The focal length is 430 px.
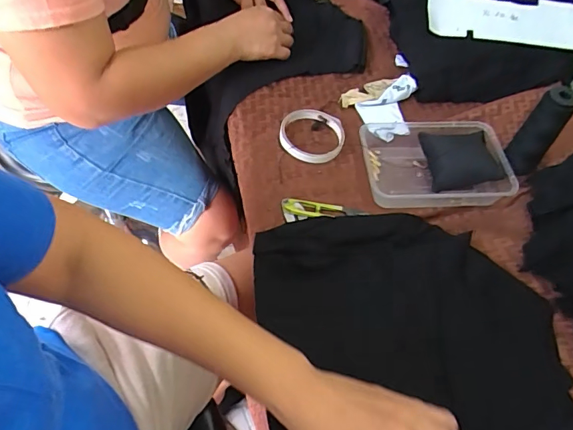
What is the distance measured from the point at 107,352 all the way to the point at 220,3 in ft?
2.287

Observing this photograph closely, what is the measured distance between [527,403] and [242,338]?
0.283 m

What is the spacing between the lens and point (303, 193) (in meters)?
0.514

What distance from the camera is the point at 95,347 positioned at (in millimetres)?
463

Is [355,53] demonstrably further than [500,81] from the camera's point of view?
Yes

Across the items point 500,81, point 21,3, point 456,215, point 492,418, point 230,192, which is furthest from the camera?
point 230,192

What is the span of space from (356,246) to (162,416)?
0.990ft

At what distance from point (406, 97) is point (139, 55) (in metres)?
0.371

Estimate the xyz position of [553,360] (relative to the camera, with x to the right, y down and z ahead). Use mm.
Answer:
(271, 148, 442)

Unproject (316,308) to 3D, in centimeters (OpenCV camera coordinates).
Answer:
(3.1, 9.5, 43.8)

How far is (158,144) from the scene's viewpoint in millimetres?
727

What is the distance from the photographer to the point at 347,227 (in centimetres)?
49.4

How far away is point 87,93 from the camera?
49.8 cm

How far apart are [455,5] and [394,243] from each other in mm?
384

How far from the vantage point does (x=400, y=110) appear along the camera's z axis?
627mm

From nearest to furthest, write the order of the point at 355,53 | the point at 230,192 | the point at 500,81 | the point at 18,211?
the point at 18,211 < the point at 500,81 < the point at 355,53 < the point at 230,192

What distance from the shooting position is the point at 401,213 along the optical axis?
515mm

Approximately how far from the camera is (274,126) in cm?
57.2

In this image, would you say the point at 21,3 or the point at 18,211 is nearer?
the point at 18,211

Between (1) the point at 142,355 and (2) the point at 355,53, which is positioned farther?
(2) the point at 355,53

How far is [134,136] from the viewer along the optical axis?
2.344ft

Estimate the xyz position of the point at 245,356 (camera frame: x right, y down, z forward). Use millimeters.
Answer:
(-30, 105, 319)

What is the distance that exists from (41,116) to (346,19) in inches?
21.16
